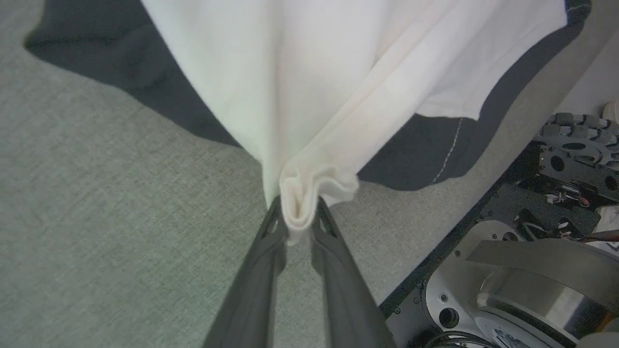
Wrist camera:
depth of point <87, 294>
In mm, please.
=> Somewhere near 105 mm.
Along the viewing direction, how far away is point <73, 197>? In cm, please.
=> Approximately 10.7 cm.
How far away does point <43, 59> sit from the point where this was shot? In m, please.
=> 0.112 m or so.
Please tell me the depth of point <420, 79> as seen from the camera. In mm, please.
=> It's roughly 134 mm from the lens.
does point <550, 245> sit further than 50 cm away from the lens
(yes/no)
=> No
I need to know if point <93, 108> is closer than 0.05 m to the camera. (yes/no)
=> No
